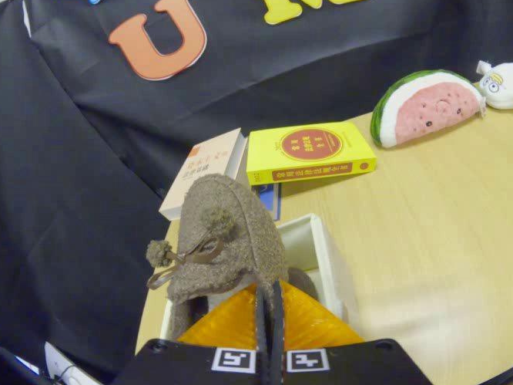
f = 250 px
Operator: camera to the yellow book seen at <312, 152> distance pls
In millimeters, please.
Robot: ~521 mm
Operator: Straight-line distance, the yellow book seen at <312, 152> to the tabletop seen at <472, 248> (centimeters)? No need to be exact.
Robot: ~38 cm
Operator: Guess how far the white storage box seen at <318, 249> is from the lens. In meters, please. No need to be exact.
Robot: ~0.24 m
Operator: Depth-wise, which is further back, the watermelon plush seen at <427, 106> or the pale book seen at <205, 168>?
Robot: The pale book
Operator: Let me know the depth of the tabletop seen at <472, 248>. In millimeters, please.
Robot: ~276 mm
